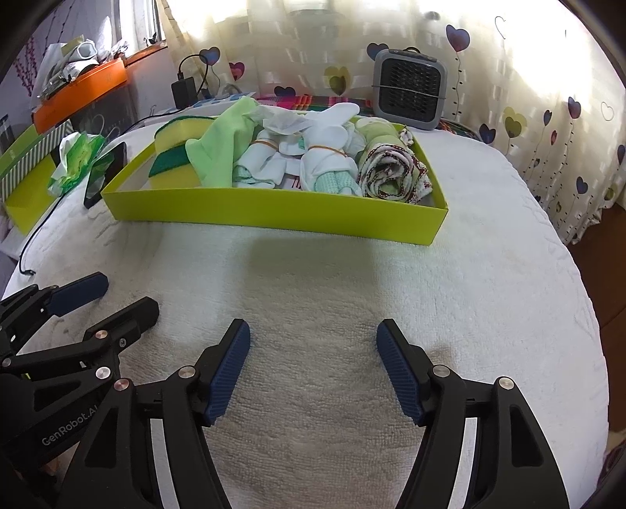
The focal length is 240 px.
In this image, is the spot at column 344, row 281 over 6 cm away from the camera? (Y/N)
Y
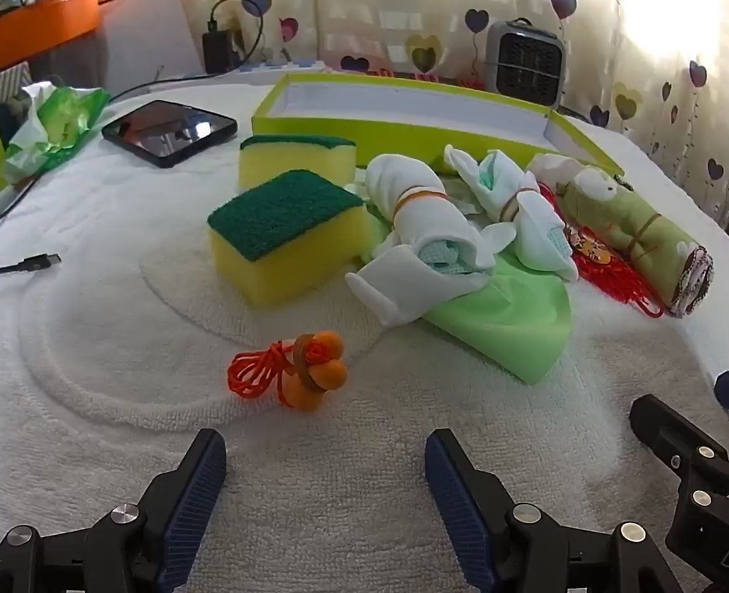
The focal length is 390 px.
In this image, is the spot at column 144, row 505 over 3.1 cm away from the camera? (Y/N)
Y
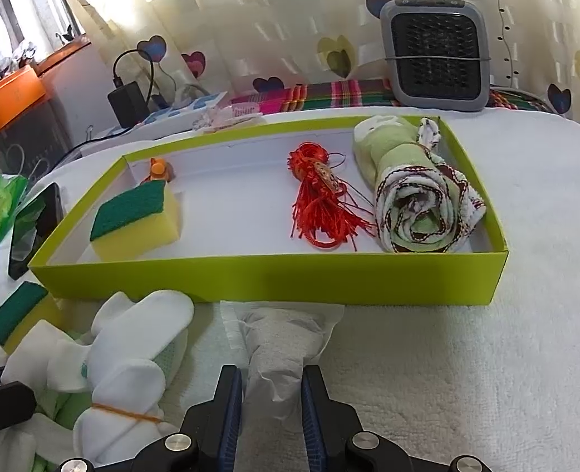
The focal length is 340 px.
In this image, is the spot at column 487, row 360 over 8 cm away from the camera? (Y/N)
Y
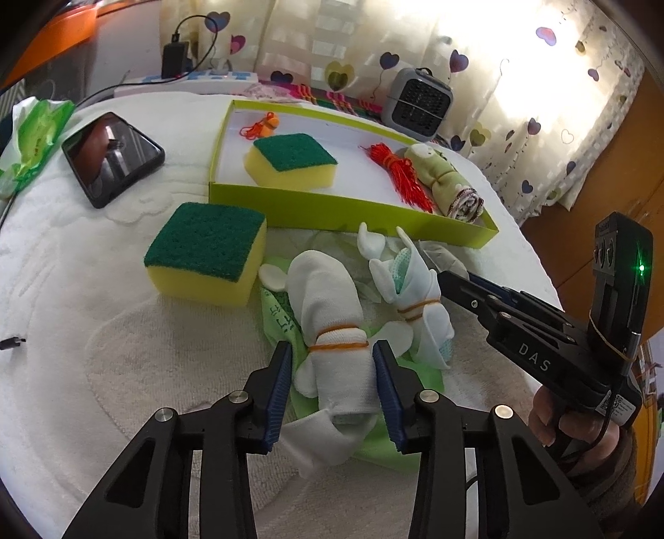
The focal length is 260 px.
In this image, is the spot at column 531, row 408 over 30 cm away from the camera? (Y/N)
N
